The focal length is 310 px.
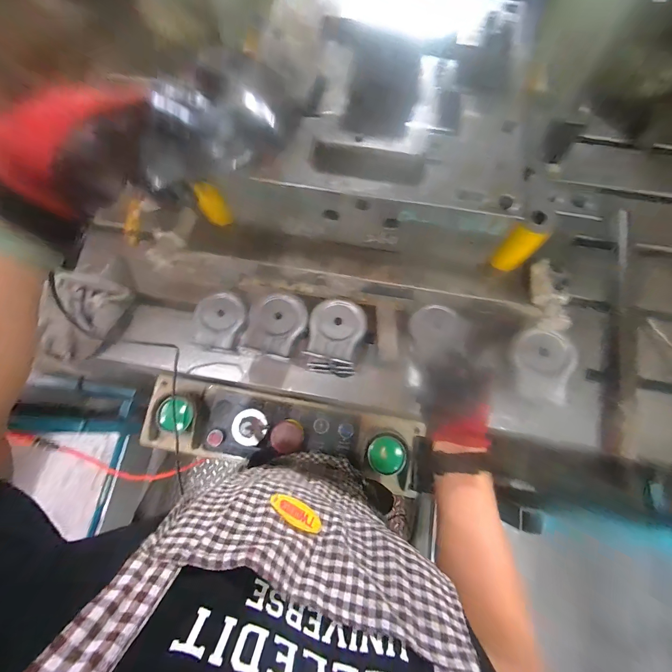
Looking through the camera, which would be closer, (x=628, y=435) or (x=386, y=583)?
(x=386, y=583)

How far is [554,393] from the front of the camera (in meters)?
0.51

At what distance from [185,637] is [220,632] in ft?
0.06

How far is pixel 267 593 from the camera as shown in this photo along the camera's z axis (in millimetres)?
201

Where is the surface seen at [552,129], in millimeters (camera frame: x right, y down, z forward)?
(332, -317, 477)

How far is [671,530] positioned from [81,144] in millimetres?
1374

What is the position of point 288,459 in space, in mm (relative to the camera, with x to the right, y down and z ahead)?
(-74, 193, 485)

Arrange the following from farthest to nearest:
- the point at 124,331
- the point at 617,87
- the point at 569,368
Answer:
the point at 617,87, the point at 124,331, the point at 569,368

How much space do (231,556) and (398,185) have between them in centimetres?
41.0

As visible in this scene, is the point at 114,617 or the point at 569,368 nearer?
the point at 114,617

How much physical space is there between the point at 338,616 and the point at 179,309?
1.882ft

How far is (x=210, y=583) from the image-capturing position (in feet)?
0.62

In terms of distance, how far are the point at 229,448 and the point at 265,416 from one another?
90 millimetres

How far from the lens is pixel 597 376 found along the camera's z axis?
0.59m

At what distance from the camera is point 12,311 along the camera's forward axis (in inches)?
8.97

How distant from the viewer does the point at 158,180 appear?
0.30 meters

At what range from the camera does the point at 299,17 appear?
0.45 meters

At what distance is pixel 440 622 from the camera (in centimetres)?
20.9

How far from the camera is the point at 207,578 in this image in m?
0.19

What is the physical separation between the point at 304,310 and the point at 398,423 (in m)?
0.30

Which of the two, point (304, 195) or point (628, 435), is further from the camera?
point (628, 435)

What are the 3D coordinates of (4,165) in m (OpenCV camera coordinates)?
(-0.198, -0.102, 0.186)

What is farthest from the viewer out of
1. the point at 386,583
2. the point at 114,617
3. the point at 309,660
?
the point at 386,583
